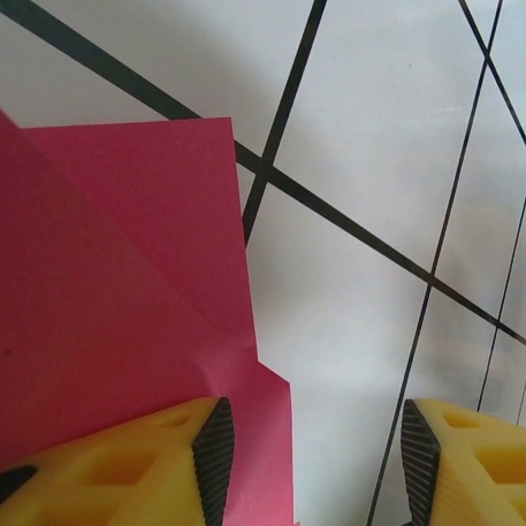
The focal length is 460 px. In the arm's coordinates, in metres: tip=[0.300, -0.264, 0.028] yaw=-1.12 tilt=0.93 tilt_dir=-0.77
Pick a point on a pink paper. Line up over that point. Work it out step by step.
Pink paper: pixel (98, 307)
Going straight down, the gripper lands at: (260, 394)
Offset right in the image ~ -0.034 m
Offset up in the image ~ 0.029 m
Image right, in the arm's axes = (cos(yaw), sin(yaw)) = (cos(-1.12), sin(-1.12)) = (0.436, -0.900)
Image up, in the arm's axes = (-sin(yaw), cos(yaw)) = (0.900, 0.436)
Move = offset right * image right + offset up * image up = -0.034 * (0.436, -0.900) + 0.029 * (0.900, 0.436) = (0.011, 0.043) m
New position = tip + move = (0.300, -0.264) + (0.011, 0.043) = (0.311, -0.221) m
Length of the move = sqrt(0.011**2 + 0.043**2) = 0.044 m
Already lined up (within 0.02 m)? 0.044 >= 0.02, so no
